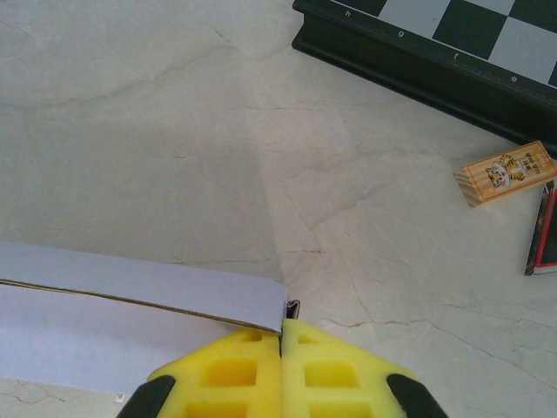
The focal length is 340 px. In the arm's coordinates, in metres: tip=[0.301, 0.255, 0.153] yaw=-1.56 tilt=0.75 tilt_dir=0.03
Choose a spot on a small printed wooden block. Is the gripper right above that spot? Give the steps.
Small printed wooden block: at (505, 172)
Where the gripper would land: (283, 324)
Gap right in the image ≈ 0.154 m
Gap up in the image ≈ 0.097 m
Image right, in the arm's axes = (cos(yaw), sin(yaw)) = (cos(-1.56), sin(-1.56)) = (0.011, -1.000)
Image up, in the arm's axes = (-sin(yaw), cos(yaw)) = (1.000, 0.011)
Move = gap right · image right + gap up · image up = 0.154 · (0.011, -1.000) + 0.097 · (1.000, 0.011) = (0.099, -0.153) m
New position = tip + move = (0.301, 0.255) + (0.099, -0.153) = (0.400, 0.102) m
Distance to move = √(0.099² + (-0.153)²) = 0.182 m
Lined up (within 0.02 m)? 0.182 ≥ 0.02, so no
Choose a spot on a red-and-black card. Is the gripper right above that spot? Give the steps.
Red-and-black card: at (541, 231)
Where the gripper would land: (283, 324)
Gap right in the image ≈ 0.177 m
Gap up in the image ≈ 0.058 m
Image right, in the arm's axes = (cos(yaw), sin(yaw)) = (cos(-1.56), sin(-1.56)) = (0.011, -1.000)
Image up, in the arm's axes = (-sin(yaw), cos(yaw)) = (1.000, 0.011)
Move = gap right · image right + gap up · image up = 0.177 · (0.011, -1.000) + 0.058 · (1.000, 0.011) = (0.060, -0.176) m
New position = tip + move = (0.301, 0.255) + (0.060, -0.176) = (0.361, 0.079) m
Distance to move = √(0.060² + (-0.176)²) = 0.186 m
Lined up (within 0.02 m)? 0.186 ≥ 0.02, so no
